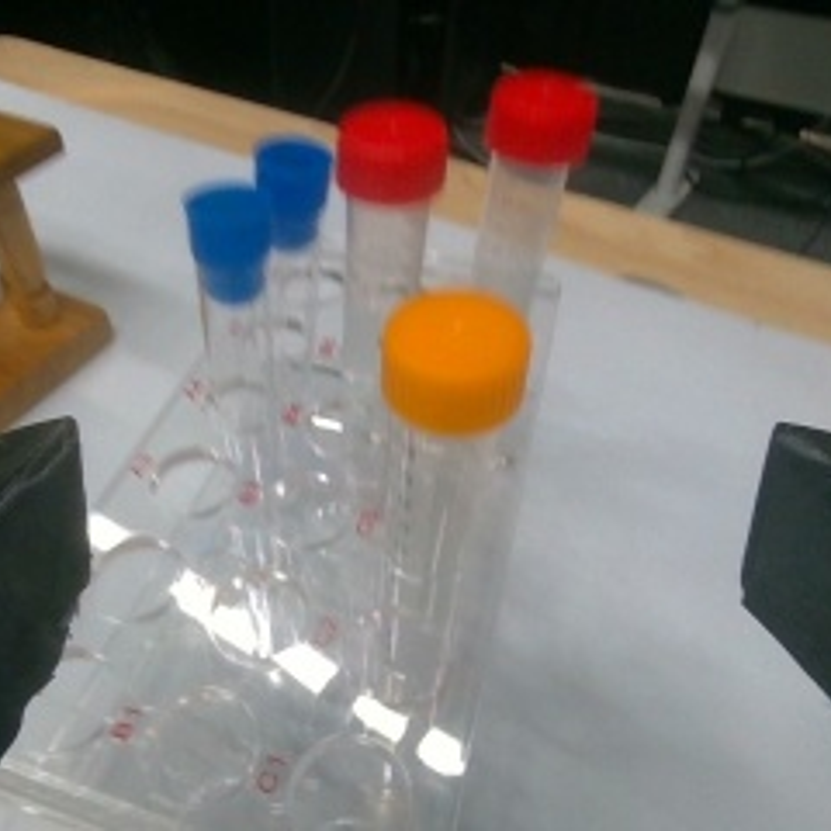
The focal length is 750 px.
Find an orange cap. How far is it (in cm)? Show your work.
Pixel: (455, 344)
Edges: (382, 363), (528, 363)
Apparent span = 528 − 382 = 146 px
Actual span ≈ 2.0 cm
Distance from the camera = focal length × actual span ÷ apparent span = 750 × 2.0 ÷ 146 = 10.3 cm
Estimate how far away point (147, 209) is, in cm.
36.8
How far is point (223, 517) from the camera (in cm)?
14.8
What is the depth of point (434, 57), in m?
1.63
